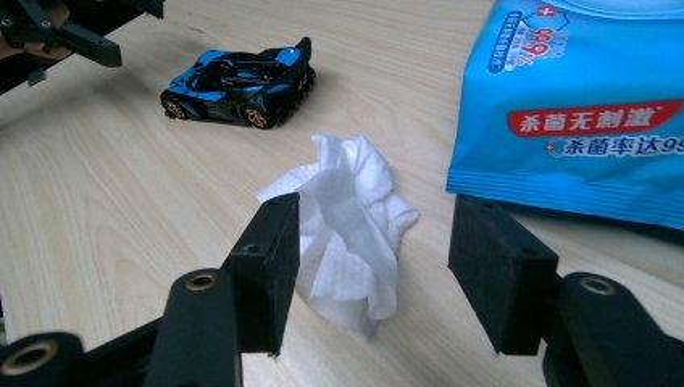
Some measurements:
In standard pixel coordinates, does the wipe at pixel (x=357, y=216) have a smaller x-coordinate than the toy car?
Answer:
no
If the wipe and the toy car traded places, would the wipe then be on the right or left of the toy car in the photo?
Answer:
left
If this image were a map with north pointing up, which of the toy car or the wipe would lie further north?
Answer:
the toy car
